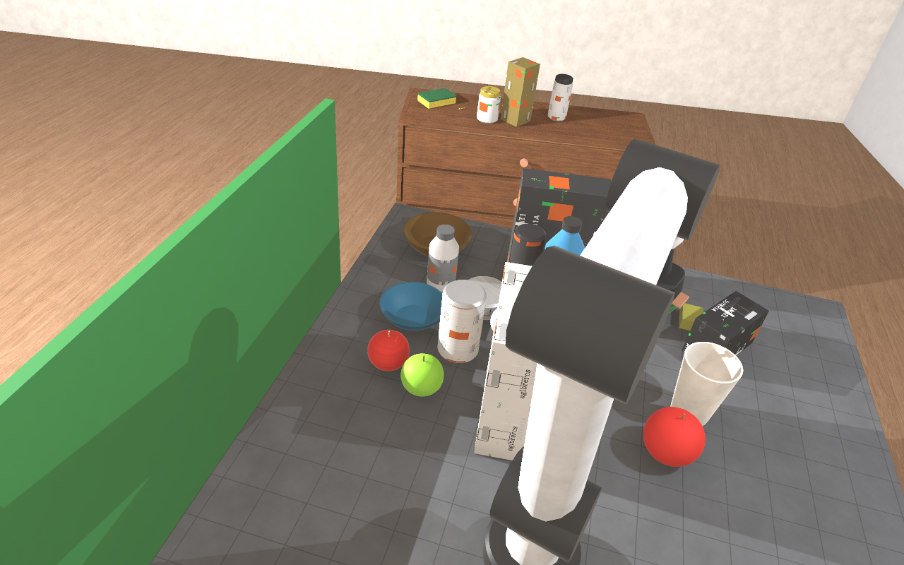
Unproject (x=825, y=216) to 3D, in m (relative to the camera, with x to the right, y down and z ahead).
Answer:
(1.930, -0.341, 3.321)

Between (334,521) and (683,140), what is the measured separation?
3.652m

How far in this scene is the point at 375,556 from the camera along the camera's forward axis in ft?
2.479

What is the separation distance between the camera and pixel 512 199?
2178 millimetres

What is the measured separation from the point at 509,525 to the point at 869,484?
1.845ft

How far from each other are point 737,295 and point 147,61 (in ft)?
13.768

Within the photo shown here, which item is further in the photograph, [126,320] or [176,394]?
[176,394]

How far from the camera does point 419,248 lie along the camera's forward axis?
3.860 feet

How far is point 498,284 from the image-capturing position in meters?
1.116

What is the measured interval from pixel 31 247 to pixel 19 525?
2291 mm

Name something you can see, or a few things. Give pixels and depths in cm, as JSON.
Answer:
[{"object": "bottle", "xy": [443, 258], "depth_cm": 109.7}, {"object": "cup", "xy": [700, 388], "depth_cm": 89.0}]

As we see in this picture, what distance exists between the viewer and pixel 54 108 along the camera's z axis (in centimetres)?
354.6

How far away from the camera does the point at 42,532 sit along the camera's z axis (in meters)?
0.743

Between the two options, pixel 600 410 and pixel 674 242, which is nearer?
pixel 600 410

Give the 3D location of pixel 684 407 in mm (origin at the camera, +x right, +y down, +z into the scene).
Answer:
(337, 182, 933)

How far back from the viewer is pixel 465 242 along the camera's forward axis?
119.6 cm

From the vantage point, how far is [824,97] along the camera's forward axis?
421.1 centimetres

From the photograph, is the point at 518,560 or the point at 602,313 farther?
the point at 518,560
